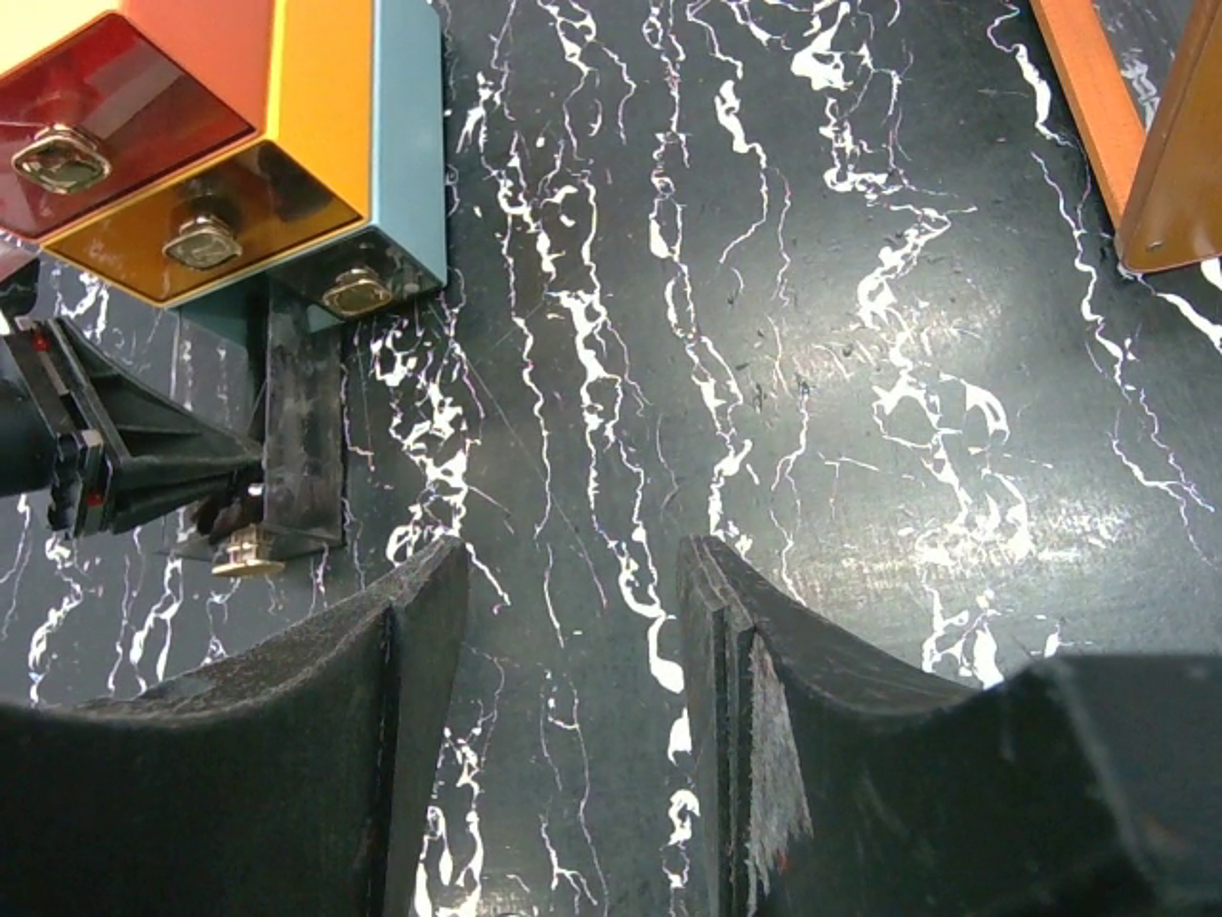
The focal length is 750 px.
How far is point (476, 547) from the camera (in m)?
0.411
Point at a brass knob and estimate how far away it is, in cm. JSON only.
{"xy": [62, 161], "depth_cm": 33.3}
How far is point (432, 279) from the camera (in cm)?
45.0
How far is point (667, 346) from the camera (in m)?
0.399
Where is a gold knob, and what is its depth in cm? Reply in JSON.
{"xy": [358, 291], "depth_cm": 44.4}
